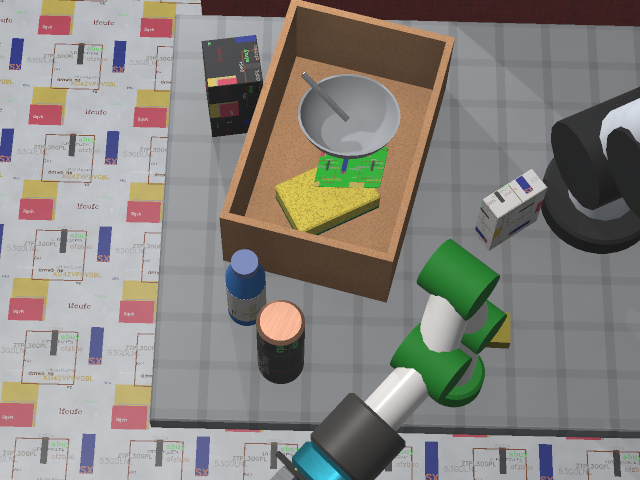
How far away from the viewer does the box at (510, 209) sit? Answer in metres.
1.83 m.
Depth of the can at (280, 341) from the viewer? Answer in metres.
1.72 m.
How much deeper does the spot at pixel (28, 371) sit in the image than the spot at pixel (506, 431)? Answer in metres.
0.84 m.
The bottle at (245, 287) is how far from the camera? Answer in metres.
1.77 m.
